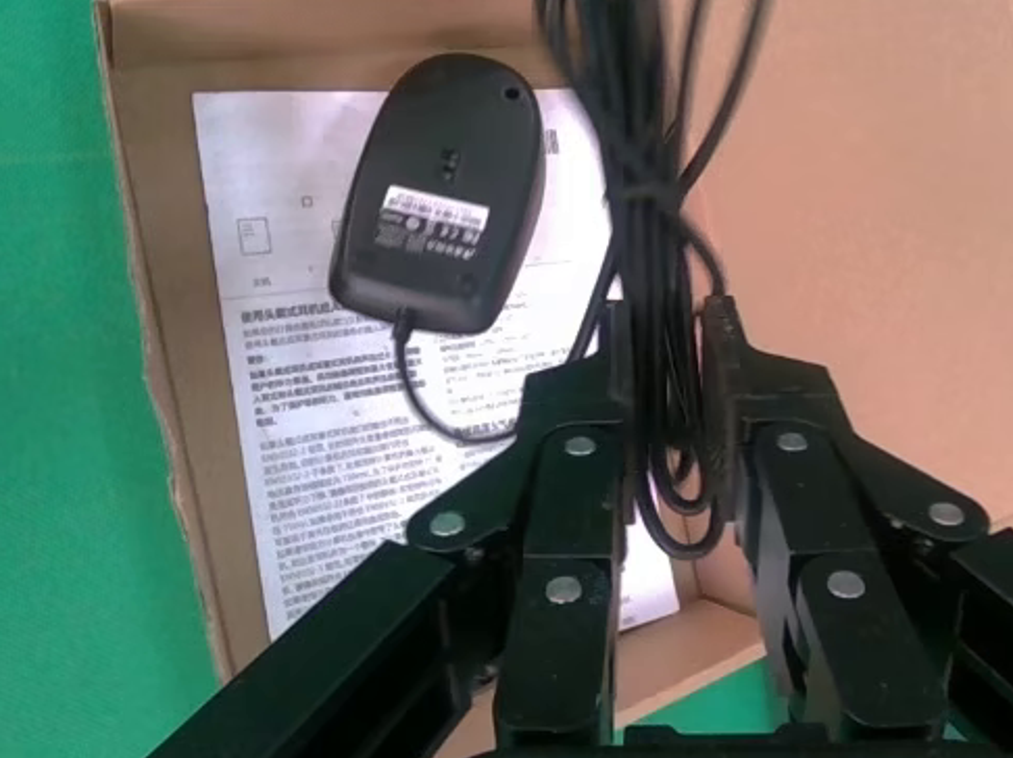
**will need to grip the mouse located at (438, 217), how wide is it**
6.0 cm or so.

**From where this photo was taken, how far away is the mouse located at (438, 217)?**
Looks like 29.0 cm.

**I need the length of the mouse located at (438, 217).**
around 9.4 cm

